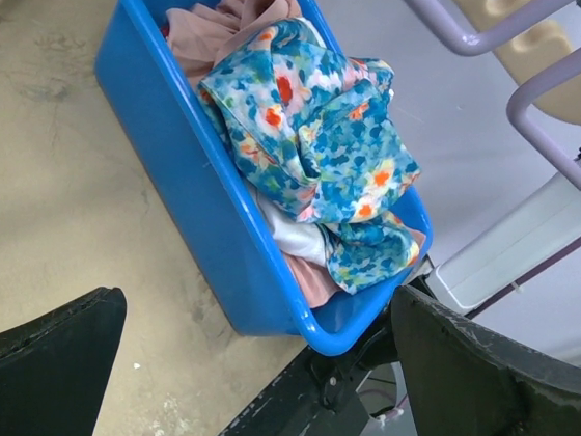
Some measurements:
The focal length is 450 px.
Q1. Distance from the spot at <507, 133> to the spot at <196, 17> (m)? Tell me briefly.
A1. Roughly 0.486 meters.

Q2. Which one is more in the foreground, the spot at <382, 233> or the spot at <268, 148>? Tell me briefly.
A2. The spot at <268, 148>.

Q3. the spot at <226, 403> vs the spot at <507, 133>, which is further away
Tell me briefly.
A3. That would be the spot at <507, 133>.

